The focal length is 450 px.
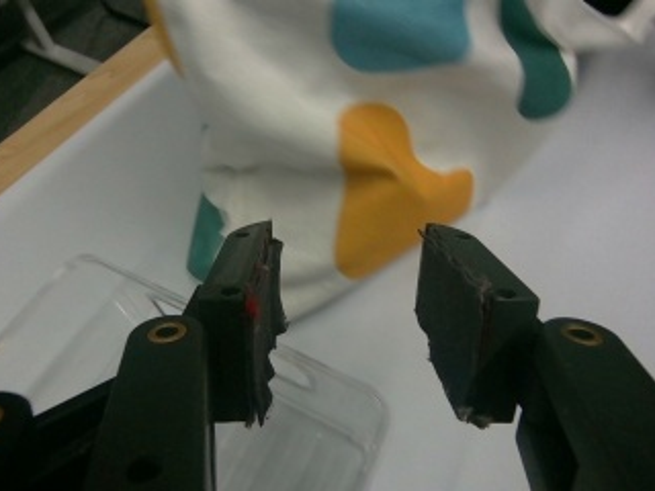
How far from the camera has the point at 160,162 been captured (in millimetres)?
340

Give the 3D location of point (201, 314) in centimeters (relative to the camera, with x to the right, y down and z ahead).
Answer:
(-2.2, 1.2, 7.8)

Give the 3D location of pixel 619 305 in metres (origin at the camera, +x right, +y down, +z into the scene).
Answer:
(0.164, 0.034, 0.257)

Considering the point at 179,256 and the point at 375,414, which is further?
the point at 179,256

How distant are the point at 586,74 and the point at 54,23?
1988 millimetres

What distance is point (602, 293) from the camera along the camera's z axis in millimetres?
261

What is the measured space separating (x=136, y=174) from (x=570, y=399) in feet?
1.099

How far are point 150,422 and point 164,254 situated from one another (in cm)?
25.2

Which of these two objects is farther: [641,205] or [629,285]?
[641,205]

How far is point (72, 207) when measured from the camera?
31.9 centimetres

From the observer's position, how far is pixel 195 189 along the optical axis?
1.060 feet

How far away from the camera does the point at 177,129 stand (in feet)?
1.184

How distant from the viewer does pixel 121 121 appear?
371mm

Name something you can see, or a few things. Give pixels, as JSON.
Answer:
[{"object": "bag", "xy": [303, 123]}, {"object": "clear tray", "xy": [80, 330]}]

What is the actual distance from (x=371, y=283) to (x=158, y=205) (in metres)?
0.164

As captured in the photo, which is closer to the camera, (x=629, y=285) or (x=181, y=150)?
(x=629, y=285)

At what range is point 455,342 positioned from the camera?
88 millimetres

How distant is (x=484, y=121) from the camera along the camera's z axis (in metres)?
0.241
